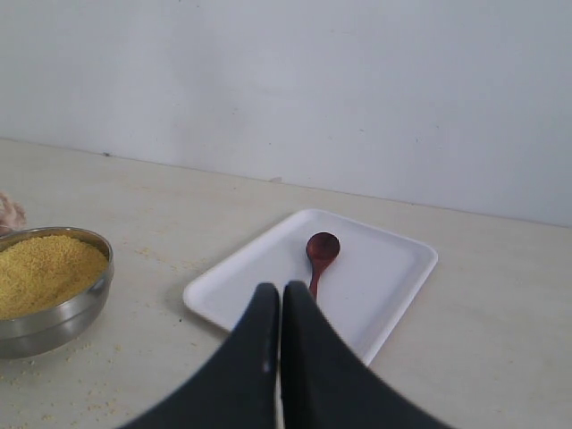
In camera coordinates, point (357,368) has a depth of 7.7 centimeters.
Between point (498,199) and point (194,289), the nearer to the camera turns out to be point (194,289).
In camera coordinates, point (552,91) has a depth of 54.6 centimeters.
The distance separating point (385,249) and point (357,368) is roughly 49.0 centimeters.
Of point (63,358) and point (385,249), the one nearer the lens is point (63,358).
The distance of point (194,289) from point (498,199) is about 44.5 centimeters.
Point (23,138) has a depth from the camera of 84.9 centimeters.
